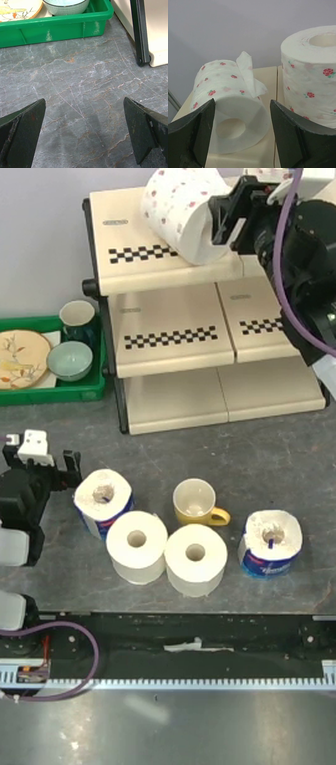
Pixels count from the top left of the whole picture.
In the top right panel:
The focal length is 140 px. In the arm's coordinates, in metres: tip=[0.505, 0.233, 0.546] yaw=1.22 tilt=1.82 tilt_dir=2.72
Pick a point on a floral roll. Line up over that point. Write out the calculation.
Floral roll: pixel (229, 108)
Going straight down, the gripper lands at: (259, 149)
Offset right in the picture ~ -0.019 m
Offset up in the picture ~ 0.005 m
Picture right, in the arm's axes = (cos(yaw), sin(yaw)) = (cos(1.22), sin(1.22)) = (0.344, 0.939)
Picture up, in the arm's axes = (-sin(yaw), cos(yaw)) = (-0.939, 0.344)
Move = offset right * picture right + offset up * picture up = -0.019 * (0.344, 0.939) + 0.005 * (-0.939, 0.344) = (-0.011, -0.016) m
Target = tip + move = (0.505, 0.233) + (-0.011, -0.016) = (0.494, 0.217) m
Length of the move = sqrt((-0.011)**2 + (-0.016)**2) = 0.019 m
Lined up to begin with (within 0.02 m)? 0.019 < 0.02, so yes
